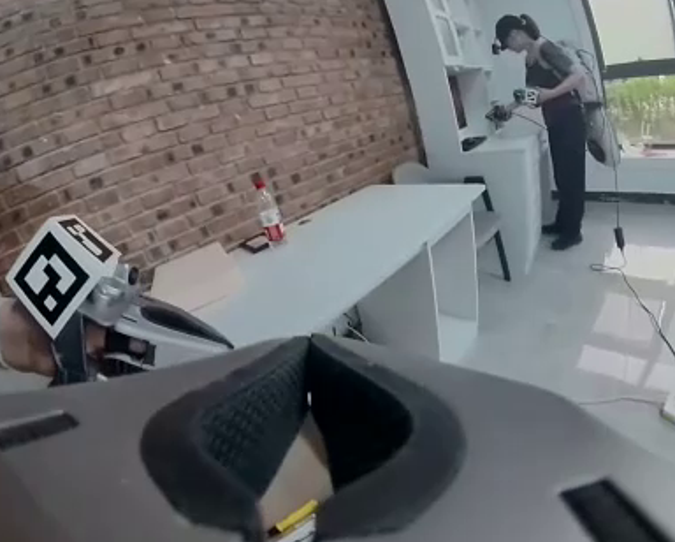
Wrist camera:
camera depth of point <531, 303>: 128.1 cm
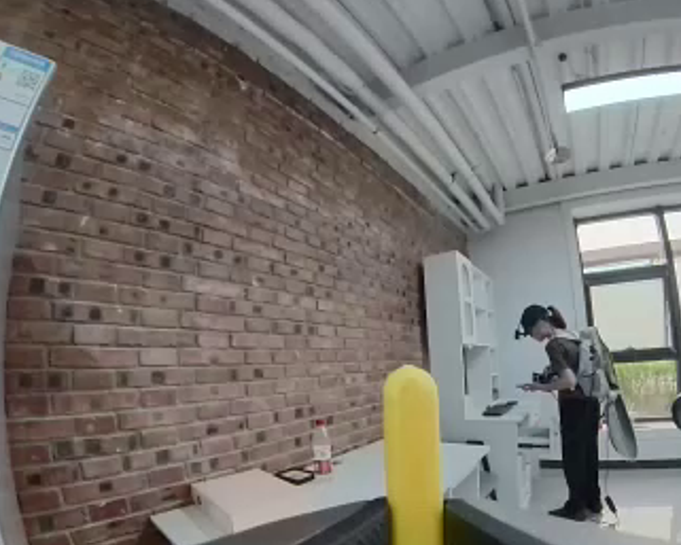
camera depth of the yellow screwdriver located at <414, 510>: 8.1 cm
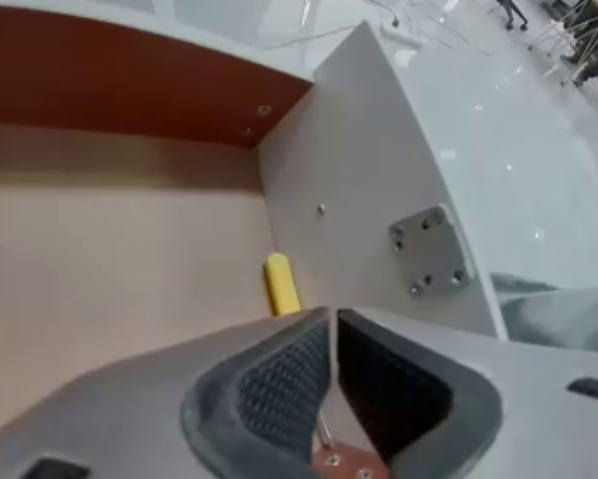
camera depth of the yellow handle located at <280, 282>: 21.0 cm
